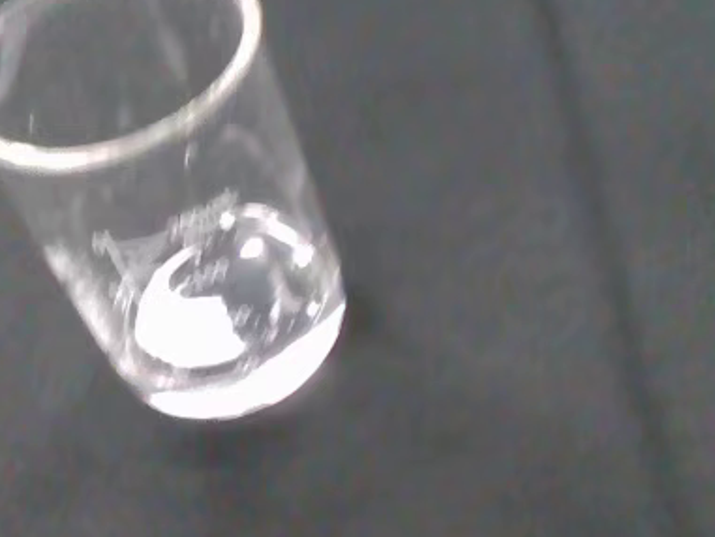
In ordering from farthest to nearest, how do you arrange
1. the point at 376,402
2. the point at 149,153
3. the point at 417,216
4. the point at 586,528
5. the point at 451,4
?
the point at 451,4 → the point at 417,216 → the point at 376,402 → the point at 586,528 → the point at 149,153

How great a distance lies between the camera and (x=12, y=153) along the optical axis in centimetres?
23.4

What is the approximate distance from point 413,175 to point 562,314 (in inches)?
2.65

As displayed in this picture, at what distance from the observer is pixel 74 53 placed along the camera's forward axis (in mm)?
276

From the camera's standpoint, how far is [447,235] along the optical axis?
31.7 cm

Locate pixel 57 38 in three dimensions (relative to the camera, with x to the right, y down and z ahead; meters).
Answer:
(-0.072, -0.056, 0.274)

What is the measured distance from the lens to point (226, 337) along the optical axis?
0.271 meters

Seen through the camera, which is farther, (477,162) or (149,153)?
(477,162)

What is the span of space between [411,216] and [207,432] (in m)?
0.085

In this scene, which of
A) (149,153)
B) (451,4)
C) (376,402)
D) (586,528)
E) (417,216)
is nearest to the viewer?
(149,153)

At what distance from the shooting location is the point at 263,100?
0.250 meters

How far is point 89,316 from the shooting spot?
273 mm

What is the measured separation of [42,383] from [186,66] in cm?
9.7

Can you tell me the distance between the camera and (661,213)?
1.011ft

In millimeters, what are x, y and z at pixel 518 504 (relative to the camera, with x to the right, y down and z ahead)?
(36, 53, 259)

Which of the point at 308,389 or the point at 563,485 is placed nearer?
the point at 563,485

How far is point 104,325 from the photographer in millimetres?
271

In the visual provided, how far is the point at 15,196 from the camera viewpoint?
24.6cm

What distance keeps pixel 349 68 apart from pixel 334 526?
165 millimetres

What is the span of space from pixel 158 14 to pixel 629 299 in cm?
13.5

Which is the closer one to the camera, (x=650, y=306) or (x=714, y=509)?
(x=714, y=509)

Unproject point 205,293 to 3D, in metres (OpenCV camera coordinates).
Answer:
(-0.035, 0.006, 0.260)
